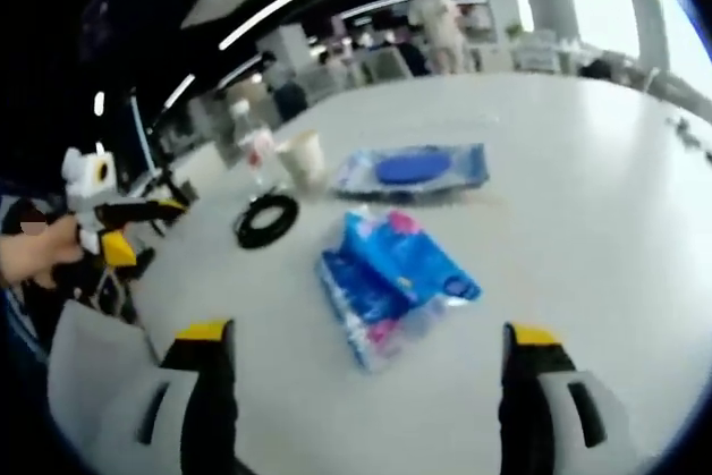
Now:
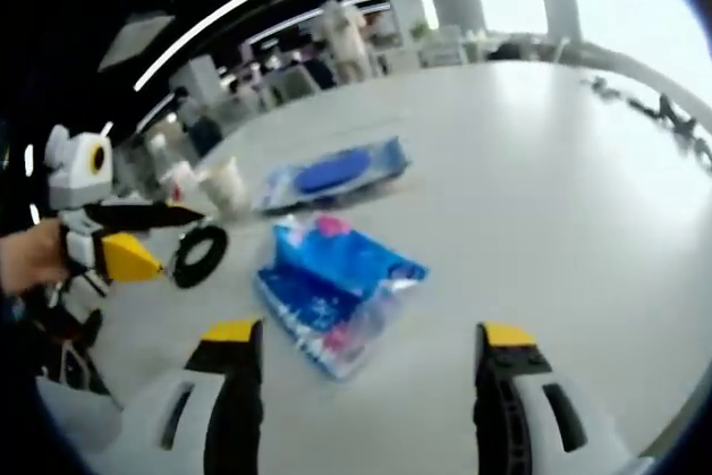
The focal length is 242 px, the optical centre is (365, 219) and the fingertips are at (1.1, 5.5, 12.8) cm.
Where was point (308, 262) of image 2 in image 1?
[373, 256]
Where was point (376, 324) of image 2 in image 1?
[420, 331]
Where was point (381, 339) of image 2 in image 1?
[421, 345]
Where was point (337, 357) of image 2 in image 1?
[376, 351]
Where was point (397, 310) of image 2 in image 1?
[442, 322]
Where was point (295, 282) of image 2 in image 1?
[355, 271]
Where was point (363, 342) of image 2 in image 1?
[403, 344]
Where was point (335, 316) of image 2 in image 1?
[384, 313]
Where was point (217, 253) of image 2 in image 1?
[285, 222]
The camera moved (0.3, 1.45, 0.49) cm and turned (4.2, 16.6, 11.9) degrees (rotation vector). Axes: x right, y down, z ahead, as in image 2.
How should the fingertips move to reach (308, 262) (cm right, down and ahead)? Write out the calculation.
Same point in image 1: (373, 256)
Lens distortion: too large to triangulate
Depth ≈ 18.9 cm
Right of the camera = (x - centre x) · depth / focal length = (308 - 365) · 18.9 / 242 = -4.5 cm
Down from the camera = (y - centre y) · depth / focal length = (262 - 219) · 18.9 / 242 = 3.4 cm
Offset = (right, down, depth) - fingertips = (-4.5, 3.4, 18.9) - (1.1, 5.5, 12.8) = (-5.6, -2.1, 6.1) cm
Between the fingers? no
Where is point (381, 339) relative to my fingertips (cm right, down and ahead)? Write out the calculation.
Same point in image 1: (421, 345)
Lens distortion: too large to triangulate
Depth ≈ 15.3 cm
Right of the camera ≈ 1.1 cm
Down from the camera ≈ 8.4 cm
Offset = (right, down, depth) - fingertips = (1.1, 8.4, 15.3) - (1.1, 5.5, 12.8) = (0.0, 2.9, 2.5) cm
Between the fingers? no
